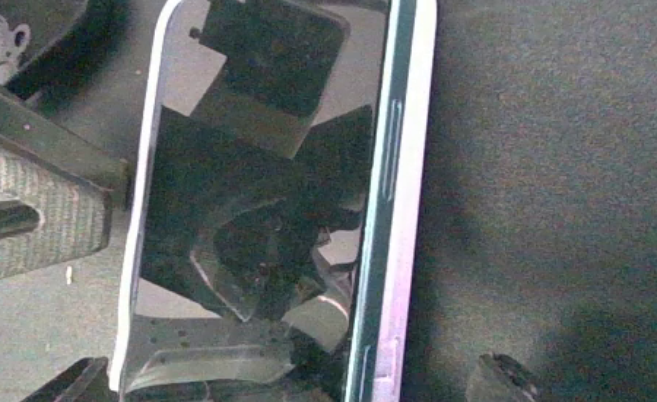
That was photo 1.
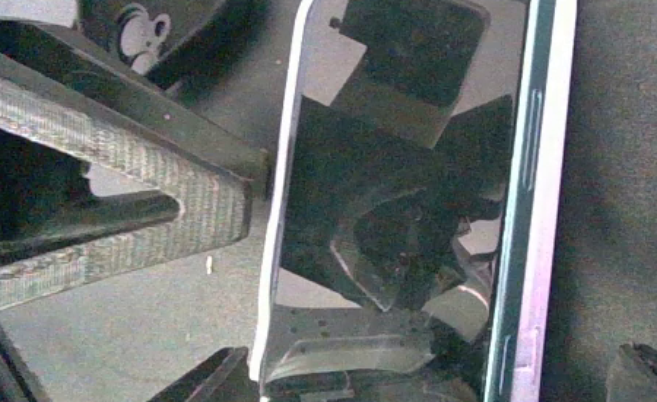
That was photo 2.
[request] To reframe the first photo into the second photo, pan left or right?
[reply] Left.
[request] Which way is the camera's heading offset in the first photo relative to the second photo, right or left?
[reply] Right.
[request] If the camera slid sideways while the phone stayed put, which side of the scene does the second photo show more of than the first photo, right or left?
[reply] Left.
